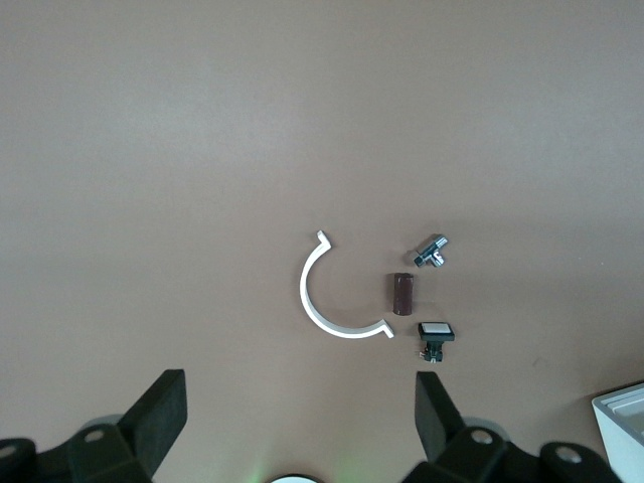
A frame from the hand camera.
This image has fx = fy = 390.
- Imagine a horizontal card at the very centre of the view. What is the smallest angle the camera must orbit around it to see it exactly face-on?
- about 11 deg
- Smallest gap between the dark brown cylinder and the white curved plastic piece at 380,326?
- about 2.2 cm
